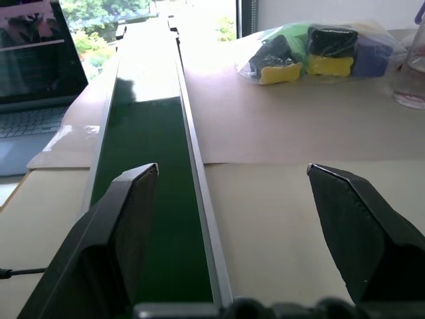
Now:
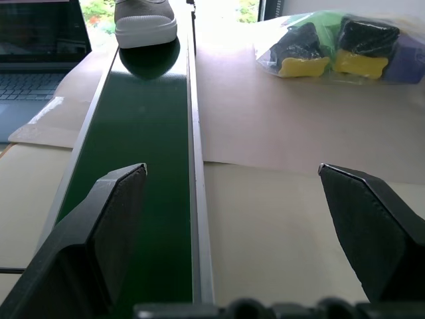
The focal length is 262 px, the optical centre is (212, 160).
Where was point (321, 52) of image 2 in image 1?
[293, 59]
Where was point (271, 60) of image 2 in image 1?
[251, 71]
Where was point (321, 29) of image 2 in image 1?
[291, 39]
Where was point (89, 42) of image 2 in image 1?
[85, 76]
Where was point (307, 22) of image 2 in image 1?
[278, 35]
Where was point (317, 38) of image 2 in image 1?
[289, 47]
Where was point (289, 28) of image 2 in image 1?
[263, 42]
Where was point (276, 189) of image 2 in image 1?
[270, 178]
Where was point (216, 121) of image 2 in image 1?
[210, 129]
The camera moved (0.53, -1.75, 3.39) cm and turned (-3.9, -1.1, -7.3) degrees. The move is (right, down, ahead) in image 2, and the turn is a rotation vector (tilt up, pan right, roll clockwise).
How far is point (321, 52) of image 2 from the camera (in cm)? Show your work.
In image 1: (293, 59)
Lens distortion: small
With the camera's turn undone = (293, 59) rotated by (3.9, 1.1, 7.3) degrees = (315, 49)
Disparity in x = 315 - 321 = -6 px, too small to triangulate
Depth by eye ≈ 36.3 cm
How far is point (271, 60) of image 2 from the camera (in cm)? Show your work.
In image 1: (251, 71)
Lens distortion: small
With the camera's turn undone = (251, 71) rotated by (3.9, 1.1, 7.3) degrees = (270, 57)
Disparity in y = 57 - 60 = -3 px, too small to triangulate
Depth by eye ≈ 37.6 cm
